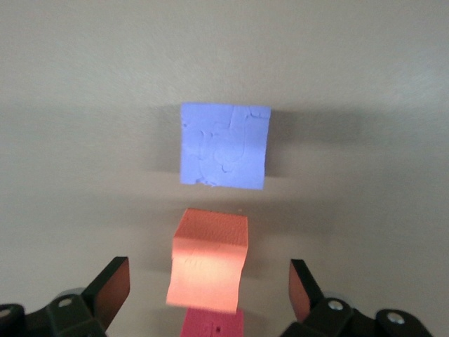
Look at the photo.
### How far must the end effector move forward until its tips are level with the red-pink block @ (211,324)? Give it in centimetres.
Around 9.8 centimetres.

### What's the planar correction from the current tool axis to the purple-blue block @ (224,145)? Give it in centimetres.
Right by 0.9 centimetres; up by 7.8 centimetres.

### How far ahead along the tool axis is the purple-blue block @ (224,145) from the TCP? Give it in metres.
Around 0.036 metres.

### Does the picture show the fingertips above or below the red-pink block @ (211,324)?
Above.

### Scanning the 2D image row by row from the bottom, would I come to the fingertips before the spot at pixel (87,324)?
No.

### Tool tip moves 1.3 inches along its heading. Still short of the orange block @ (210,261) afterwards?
Yes.

